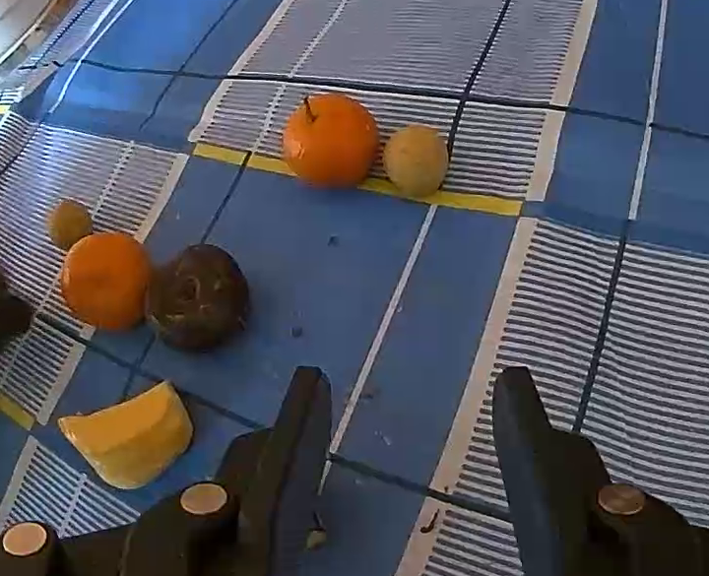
The depth of pixel (x=594, y=235) is 208 mm.
Measured from the camera, pixel (x=474, y=229) is 225 mm away.
Taking depth into account, pixel (x=291, y=152) and pixel (x=594, y=235) are 124 mm apart.
